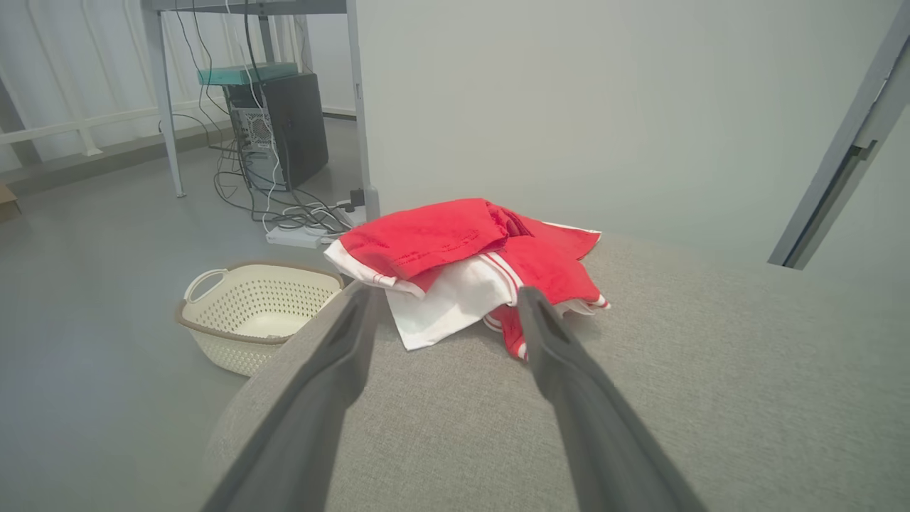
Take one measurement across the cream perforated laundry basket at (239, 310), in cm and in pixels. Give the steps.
Physical span ≈ 24.9 cm
Edges: (201, 348), (288, 265)
Span in the image = √((288 - 201)² + (348 - 265)²) = 120 px
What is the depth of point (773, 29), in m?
0.530
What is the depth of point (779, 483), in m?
0.209
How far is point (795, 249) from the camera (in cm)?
67.6
